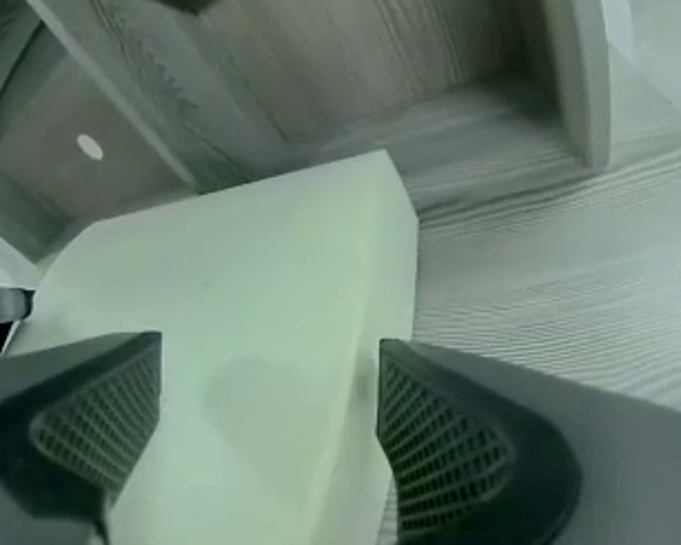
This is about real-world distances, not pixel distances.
The straight-line distance between pixel [522, 89] and pixel [34, 213] is 84.3 centimetres.
Relative to the camera, pixel [393, 27] sits at a depth of 22.2 centimetres.
In this image, the depth of pixel [289, 45] is roughly 24.1 centimetres.
Pixel [522, 89] sits 22.0 centimetres from the camera.
In camera coordinates, pixel [466, 107] has a depth of 24.0 centimetres.
Seen from the camera, of pixel [114, 69] and pixel [16, 176] the further one is pixel [16, 176].
The z-distance from the camera to pixel [34, 213] is 52.4 centimetres.
